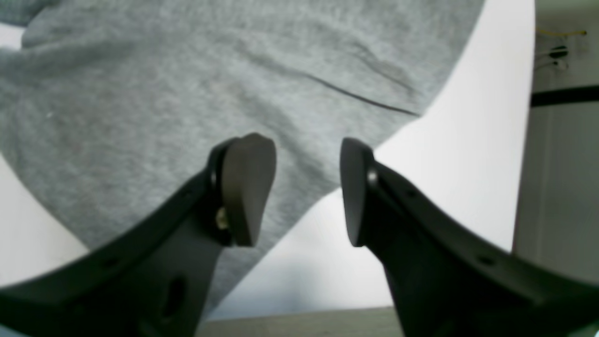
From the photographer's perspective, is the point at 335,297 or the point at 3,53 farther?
the point at 335,297

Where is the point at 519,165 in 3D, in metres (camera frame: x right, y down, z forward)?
(0.197, -0.003, 0.230)

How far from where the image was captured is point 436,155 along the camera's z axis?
0.203m

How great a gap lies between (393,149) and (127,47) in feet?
0.591

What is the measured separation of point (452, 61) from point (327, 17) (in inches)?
4.26

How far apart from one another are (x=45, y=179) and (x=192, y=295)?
0.396ft

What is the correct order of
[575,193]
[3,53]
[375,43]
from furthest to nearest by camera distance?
[575,193] > [375,43] > [3,53]

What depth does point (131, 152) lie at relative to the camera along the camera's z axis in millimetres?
143

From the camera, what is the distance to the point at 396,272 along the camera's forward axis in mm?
76

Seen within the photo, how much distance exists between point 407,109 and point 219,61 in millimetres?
135

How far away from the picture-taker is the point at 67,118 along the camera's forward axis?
13.4cm

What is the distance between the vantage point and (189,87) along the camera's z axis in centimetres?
15.0

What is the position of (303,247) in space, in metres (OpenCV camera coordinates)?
(0.002, 0.054, 0.175)

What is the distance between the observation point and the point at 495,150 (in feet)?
0.724

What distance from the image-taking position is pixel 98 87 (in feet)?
0.450

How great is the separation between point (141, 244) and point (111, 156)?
10.8 centimetres

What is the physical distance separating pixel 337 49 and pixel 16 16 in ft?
0.572

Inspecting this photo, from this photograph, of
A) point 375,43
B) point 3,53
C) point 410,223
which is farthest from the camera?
point 375,43

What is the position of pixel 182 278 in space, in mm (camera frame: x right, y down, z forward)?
(-32, 30, 70)

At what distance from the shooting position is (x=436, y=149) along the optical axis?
0.203 m

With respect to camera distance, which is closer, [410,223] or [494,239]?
[410,223]

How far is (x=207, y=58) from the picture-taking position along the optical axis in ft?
0.498

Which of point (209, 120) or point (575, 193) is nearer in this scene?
point (209, 120)
